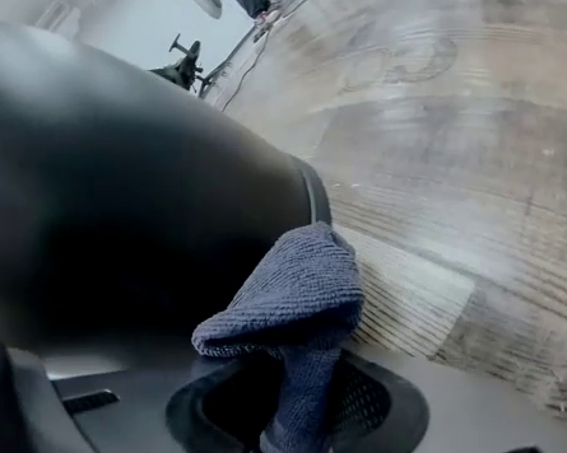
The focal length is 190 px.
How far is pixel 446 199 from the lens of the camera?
0.077 meters

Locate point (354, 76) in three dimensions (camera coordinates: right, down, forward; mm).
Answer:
(66, -149, 159)

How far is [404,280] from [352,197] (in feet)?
0.204

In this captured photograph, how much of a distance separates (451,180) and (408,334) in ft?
0.263

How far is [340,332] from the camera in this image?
76 mm

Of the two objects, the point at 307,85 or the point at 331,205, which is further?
the point at 307,85

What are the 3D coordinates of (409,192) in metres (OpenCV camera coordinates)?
(0.068, -0.020, 0.093)

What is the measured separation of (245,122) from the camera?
1.206ft

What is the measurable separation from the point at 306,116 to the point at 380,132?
0.105 metres

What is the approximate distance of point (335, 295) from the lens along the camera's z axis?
2.62 inches

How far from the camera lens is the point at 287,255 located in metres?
0.080

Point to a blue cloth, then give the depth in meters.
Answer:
(291, 298), 0.067 meters

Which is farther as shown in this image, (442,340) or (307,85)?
(307,85)

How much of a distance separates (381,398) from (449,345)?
0.133ft

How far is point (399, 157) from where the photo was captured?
4.06 inches

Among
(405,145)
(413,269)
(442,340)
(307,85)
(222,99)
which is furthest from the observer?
(222,99)

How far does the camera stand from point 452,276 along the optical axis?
66 mm

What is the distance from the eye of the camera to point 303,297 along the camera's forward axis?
6.7 cm
